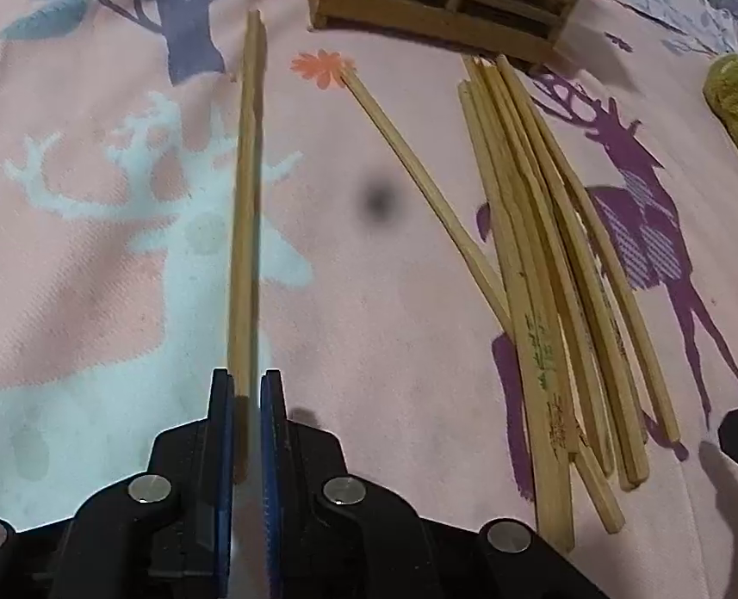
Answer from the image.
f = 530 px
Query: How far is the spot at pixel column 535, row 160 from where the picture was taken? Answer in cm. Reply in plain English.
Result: The estimated depth of the spot at pixel column 535, row 160 from the camera is 23.0 cm.
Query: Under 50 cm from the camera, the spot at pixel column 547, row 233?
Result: Yes.
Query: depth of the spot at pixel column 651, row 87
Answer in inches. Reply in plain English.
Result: The spot at pixel column 651, row 87 appears at a camera distance of 13.3 in.
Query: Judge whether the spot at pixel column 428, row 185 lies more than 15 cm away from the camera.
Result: Yes.
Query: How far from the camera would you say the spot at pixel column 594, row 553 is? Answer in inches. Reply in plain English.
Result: The distance from the camera to the spot at pixel column 594, row 553 is 6.0 in.
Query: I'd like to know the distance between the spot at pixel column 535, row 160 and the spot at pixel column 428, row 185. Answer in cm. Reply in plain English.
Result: The spot at pixel column 428, row 185 lies at a distance from the spot at pixel column 535, row 160 of about 6.5 cm.
